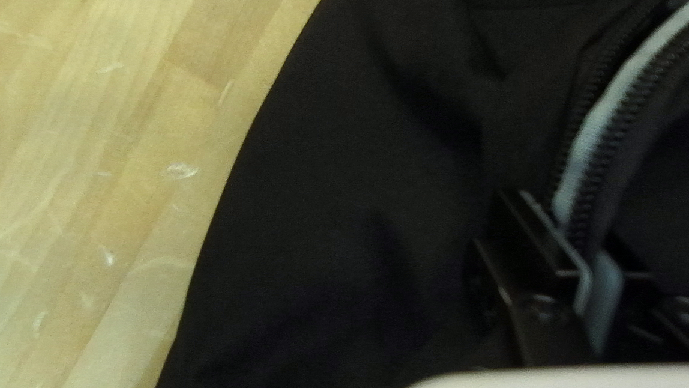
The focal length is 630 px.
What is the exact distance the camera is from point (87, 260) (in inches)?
9.18

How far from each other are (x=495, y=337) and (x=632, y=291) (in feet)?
0.11

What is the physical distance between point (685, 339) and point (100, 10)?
0.19m

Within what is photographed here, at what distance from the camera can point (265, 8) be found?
240 millimetres

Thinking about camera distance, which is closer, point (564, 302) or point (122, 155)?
point (564, 302)

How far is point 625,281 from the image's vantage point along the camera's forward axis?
0.434 ft

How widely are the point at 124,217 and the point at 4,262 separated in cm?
4.6

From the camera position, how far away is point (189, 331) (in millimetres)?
245

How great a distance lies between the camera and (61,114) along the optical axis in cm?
21.4

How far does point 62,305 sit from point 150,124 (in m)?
0.08

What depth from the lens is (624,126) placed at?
14.9 centimetres

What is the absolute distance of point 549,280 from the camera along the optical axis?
13.2 cm

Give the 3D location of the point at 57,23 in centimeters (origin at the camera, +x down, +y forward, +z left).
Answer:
(-5.7, 20.6, 9.6)

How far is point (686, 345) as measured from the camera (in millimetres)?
115

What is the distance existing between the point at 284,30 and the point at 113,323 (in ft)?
0.44

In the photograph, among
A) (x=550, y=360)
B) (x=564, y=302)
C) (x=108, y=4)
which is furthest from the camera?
(x=108, y=4)

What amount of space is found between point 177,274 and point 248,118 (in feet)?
0.23

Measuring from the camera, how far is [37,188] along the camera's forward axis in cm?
21.7

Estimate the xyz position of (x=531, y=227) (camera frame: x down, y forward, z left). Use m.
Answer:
(0.008, 0.147, -0.042)

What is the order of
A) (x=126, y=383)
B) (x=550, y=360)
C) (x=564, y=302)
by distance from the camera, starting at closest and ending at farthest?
(x=550, y=360) < (x=564, y=302) < (x=126, y=383)

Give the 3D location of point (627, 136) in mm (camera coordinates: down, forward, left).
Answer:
(-13, 149, -63)

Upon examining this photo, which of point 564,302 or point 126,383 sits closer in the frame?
point 564,302

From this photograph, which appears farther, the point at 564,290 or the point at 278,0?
the point at 278,0
